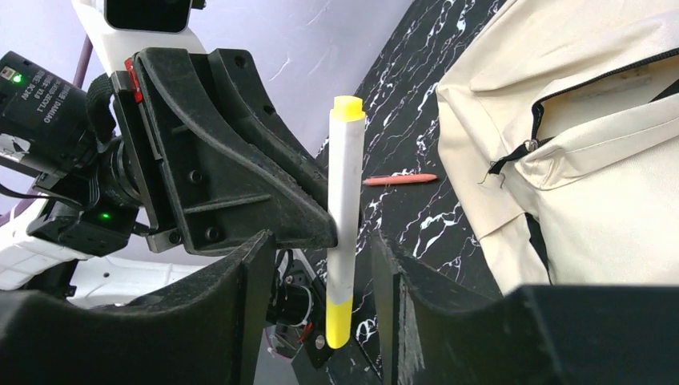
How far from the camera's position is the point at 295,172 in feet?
0.527

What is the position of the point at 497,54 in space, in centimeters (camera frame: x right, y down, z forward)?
(17.0, -15.2, 37.2)

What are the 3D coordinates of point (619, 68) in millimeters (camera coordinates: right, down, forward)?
(202, -92, 249)

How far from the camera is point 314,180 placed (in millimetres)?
156

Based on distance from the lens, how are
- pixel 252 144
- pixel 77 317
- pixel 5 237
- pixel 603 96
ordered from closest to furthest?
pixel 77 317
pixel 252 144
pixel 603 96
pixel 5 237

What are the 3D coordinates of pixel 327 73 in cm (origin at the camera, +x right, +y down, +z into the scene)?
(-2.8, -25.8, 73.1)

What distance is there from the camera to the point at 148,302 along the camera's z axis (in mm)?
70

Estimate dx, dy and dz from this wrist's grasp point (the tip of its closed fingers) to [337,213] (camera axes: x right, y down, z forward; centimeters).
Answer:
(0.7, -1.1, -1.1)

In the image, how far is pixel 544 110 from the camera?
28.9cm

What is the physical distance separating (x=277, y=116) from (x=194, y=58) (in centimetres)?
5.0

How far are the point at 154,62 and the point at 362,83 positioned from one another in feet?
1.969

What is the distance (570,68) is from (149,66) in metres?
0.316

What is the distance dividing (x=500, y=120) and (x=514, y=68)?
0.052 metres

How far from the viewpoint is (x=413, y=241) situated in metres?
0.466

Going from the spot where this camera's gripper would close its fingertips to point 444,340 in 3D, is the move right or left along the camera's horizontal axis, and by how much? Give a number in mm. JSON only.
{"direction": "right", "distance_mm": 23}

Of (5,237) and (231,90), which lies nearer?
(231,90)

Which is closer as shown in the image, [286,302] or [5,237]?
[5,237]

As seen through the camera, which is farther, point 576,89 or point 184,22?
point 576,89

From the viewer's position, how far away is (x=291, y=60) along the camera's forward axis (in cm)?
69.0

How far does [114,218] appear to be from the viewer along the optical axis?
25.7cm

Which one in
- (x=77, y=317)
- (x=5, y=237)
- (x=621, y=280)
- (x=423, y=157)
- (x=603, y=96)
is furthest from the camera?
(x=423, y=157)

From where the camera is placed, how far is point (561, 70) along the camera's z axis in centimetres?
29.7

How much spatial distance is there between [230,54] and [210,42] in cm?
51.3

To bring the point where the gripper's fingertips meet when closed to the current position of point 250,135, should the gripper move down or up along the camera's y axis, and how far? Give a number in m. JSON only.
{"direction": "up", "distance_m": 0.048}

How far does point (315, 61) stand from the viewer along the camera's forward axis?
71.1cm

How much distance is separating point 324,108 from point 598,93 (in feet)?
1.827

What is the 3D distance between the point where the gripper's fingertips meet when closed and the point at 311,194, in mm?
20
